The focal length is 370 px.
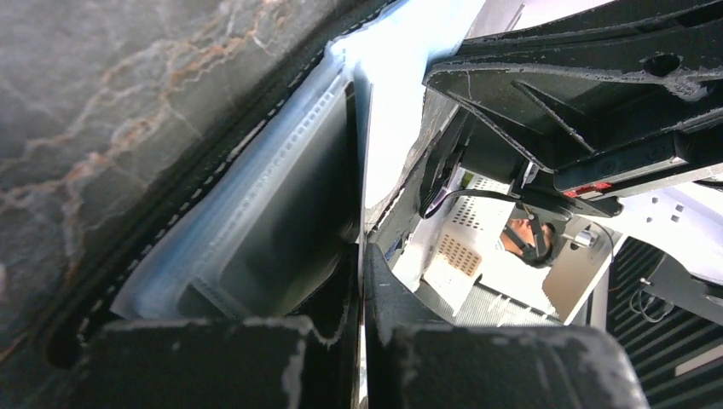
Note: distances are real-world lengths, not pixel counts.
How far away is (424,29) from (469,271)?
65.4cm

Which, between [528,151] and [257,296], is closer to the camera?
[257,296]

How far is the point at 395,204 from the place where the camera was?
24.5 cm

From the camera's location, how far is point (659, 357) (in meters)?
3.07

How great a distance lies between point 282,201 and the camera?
79mm

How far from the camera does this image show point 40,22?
3.7 centimetres

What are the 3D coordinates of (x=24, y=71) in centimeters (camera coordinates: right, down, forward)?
(-3.5, -1.4, 3.8)

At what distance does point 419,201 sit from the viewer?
0.33 m

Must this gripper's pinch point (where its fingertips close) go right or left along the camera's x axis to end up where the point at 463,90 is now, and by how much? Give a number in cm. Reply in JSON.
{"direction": "right", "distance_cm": 4.2}

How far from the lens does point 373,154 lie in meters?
0.14

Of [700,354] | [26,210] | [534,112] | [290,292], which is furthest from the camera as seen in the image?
[700,354]

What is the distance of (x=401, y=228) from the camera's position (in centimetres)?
30.6

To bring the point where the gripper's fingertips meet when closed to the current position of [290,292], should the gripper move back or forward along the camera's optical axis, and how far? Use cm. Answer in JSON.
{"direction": "back", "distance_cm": 5.1}

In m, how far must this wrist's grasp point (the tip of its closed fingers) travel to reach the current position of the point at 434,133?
0.15

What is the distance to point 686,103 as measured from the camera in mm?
128

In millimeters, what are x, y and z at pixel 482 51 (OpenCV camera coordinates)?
(45, -60, 144)

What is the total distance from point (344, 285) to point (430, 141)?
20.1 centimetres

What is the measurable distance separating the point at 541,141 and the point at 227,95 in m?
0.15

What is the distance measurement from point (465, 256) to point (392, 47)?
64.3 cm

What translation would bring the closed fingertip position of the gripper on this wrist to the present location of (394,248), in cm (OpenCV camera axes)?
(2.4, 1.7, 15.6)

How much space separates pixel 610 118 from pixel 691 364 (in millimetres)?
3709

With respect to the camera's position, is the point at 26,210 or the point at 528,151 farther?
the point at 528,151

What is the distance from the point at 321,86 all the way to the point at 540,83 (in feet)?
0.33

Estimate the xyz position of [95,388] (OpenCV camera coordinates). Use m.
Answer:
(-0.024, 0.016, 0.032)

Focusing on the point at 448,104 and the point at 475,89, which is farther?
the point at 448,104

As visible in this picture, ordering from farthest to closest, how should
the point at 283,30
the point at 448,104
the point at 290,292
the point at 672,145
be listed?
1. the point at 448,104
2. the point at 672,145
3. the point at 290,292
4. the point at 283,30

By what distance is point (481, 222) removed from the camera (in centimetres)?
70.9
